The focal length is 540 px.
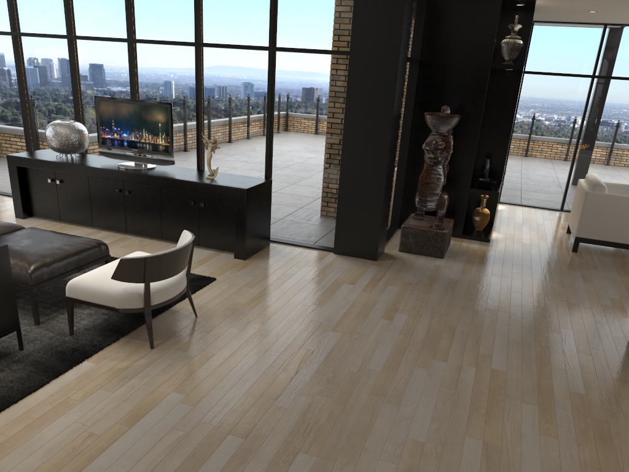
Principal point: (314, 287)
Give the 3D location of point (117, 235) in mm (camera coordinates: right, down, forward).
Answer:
(-2218, -594, 6090)

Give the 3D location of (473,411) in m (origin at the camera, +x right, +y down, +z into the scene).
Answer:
(0.97, 0.75, 3.29)

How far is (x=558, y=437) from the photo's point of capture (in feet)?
10.2

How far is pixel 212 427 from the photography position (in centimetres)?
298

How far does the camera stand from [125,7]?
19.5 feet

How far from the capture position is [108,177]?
5803 millimetres

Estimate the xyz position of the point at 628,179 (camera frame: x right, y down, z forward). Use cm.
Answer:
(482, -167, 833)

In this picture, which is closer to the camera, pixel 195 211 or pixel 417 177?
pixel 195 211

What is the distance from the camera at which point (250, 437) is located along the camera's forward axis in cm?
292

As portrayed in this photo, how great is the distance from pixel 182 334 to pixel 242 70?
317 cm

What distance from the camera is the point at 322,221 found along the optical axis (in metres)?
5.99

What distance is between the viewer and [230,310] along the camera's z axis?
4.42 meters

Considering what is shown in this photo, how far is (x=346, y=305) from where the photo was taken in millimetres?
4669

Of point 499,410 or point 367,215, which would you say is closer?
point 499,410

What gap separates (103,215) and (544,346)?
4746 millimetres

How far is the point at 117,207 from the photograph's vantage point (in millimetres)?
6005

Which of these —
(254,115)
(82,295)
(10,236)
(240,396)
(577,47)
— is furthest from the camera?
(577,47)

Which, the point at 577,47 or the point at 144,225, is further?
the point at 577,47

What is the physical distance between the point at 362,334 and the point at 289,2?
3.43 meters

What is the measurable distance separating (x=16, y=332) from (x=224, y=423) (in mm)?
1823

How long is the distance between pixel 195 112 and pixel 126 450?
4.34 metres

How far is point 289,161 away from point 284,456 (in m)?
3.81

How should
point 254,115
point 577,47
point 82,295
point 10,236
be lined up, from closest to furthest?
point 82,295, point 10,236, point 254,115, point 577,47
